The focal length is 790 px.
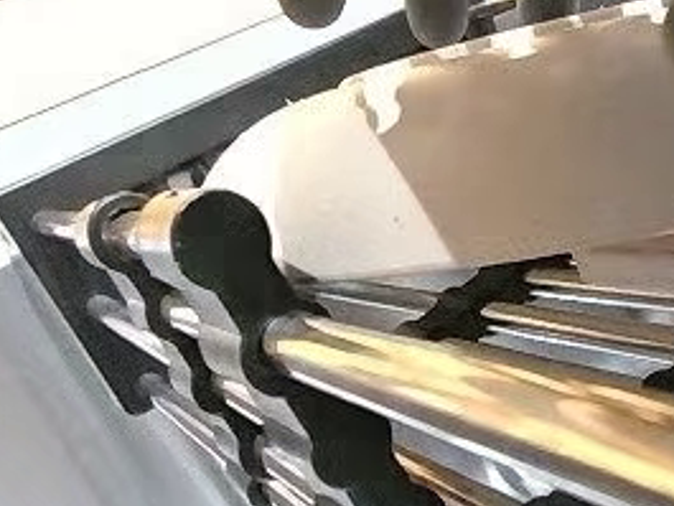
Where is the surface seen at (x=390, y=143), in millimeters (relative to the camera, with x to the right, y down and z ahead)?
(10, -20, 143)

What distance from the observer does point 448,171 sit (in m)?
0.137

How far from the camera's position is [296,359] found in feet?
0.454

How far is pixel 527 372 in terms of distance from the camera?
92mm

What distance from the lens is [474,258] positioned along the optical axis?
0.140 m

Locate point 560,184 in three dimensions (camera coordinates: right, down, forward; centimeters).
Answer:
(3.7, -1.1, 12.7)

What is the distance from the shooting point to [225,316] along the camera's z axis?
15.7 centimetres

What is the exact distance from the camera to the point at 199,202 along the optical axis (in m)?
0.155

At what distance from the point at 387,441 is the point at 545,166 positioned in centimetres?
6.9

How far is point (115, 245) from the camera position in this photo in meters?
0.226

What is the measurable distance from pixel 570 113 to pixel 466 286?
0.076 meters

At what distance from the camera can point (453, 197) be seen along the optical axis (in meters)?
0.138

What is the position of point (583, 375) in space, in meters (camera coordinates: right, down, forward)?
(0.027, 0.014, 0.086)

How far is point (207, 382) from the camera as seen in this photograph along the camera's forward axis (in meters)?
0.208
